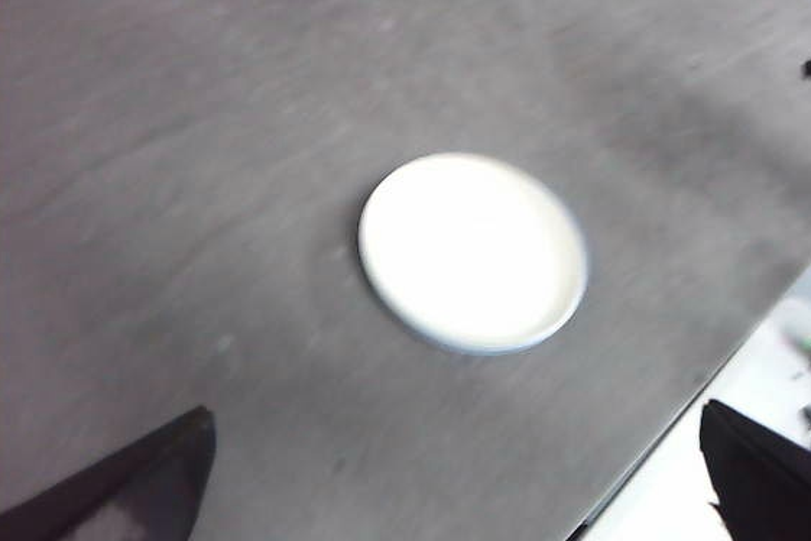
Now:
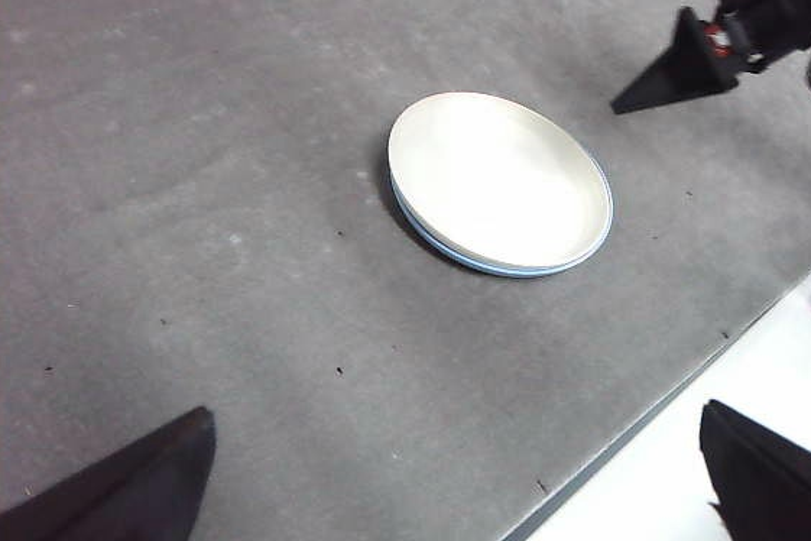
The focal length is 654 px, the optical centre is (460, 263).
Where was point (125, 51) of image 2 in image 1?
[88, 145]
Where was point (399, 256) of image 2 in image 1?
[383, 338]
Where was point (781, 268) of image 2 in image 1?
[751, 300]
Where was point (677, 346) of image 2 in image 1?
[654, 396]
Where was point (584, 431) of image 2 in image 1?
[571, 498]
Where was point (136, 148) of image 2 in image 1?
[115, 256]
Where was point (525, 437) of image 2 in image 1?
[516, 513]
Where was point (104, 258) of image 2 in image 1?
[101, 383]
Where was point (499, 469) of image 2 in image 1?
out of view
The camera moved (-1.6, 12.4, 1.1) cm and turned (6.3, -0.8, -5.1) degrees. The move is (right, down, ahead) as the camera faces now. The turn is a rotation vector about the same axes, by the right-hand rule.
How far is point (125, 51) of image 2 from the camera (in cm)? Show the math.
Same point in image 1: (88, 145)
Lens distortion: small
Without the rotation = (88, 145) rotated by (-6.3, 0.8, 5.1) degrees = (114, 187)
Shift in y = 187 - 51 = 136 px
Pixels from centre = 187 - 263 = -76 px
Depth = (focal length * move down - pixels from centre * move ahead) / shift = (654 * 12.4 - (-76) * 1.1) / 136 = (8109.6 - (-83.6)) / 136 = 8193.2 / 136 = 60.2 cm
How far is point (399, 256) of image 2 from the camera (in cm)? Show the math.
Same point in image 1: (383, 338)
Lens distortion: small
Without the rotation = (383, 338) rotated by (-6.3, 0.8, 5.1) degrees = (381, 405)
Shift in y = 405 - 256 = 149 px
Pixels from centre = 405 - 263 = 142 px
Depth = (focal length * move down - pixels from centre * move ahead) / shift = (654 * 12.4 - 142 * 1.1) / 149 = (8109.6 - 156.2) / 149 = 7953.4 / 149 = 53.4 cm
